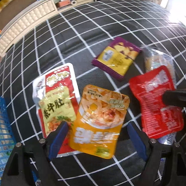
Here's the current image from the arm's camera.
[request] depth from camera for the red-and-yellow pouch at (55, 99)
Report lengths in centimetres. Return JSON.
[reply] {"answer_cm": 13.3}
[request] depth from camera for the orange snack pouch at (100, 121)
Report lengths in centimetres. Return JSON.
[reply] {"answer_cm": 10.9}
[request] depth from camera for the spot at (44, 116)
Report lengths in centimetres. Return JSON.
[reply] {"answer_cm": 12.9}
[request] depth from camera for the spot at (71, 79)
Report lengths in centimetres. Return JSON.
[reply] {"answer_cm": 14.1}
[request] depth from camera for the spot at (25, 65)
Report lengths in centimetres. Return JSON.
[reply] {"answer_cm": 17.2}
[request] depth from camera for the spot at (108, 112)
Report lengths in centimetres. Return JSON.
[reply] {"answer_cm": 11.0}
